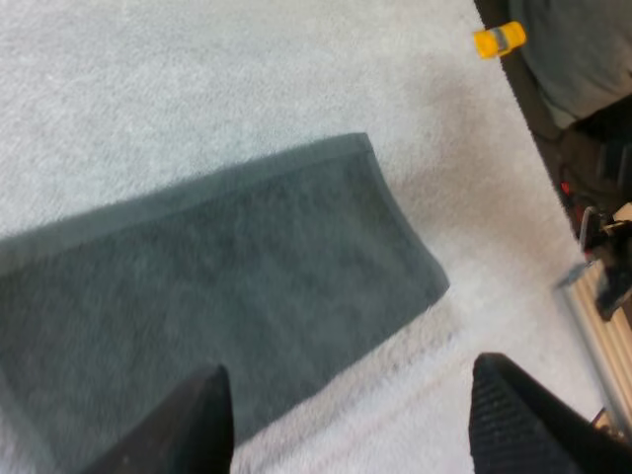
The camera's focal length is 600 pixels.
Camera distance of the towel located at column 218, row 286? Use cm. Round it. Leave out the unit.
34
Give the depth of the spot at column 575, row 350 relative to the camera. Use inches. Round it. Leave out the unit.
22
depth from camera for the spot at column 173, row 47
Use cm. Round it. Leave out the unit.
36
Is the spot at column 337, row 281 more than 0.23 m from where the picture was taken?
yes
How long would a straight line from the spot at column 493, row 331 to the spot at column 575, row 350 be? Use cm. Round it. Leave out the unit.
13
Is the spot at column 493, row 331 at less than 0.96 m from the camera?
yes
